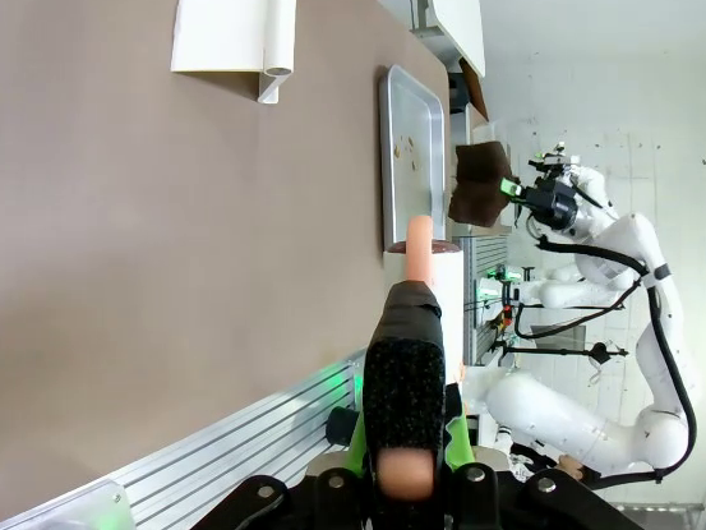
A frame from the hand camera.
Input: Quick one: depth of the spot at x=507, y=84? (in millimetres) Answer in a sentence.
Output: In camera coordinates, the spot at x=507, y=84 has a depth of 3582 mm.
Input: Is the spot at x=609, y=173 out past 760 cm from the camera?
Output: No.
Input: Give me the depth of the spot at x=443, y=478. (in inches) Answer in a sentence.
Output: In camera coordinates, the spot at x=443, y=478 has a depth of 4.0 in.
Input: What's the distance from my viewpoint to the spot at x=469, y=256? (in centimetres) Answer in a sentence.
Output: In this image, the depth of the spot at x=469, y=256 is roughly 201.7 cm.
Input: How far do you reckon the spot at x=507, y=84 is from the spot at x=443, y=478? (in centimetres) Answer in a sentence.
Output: The segment joining the spot at x=507, y=84 and the spot at x=443, y=478 has a length of 403.0 cm.
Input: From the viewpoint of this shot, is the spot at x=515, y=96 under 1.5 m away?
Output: No.
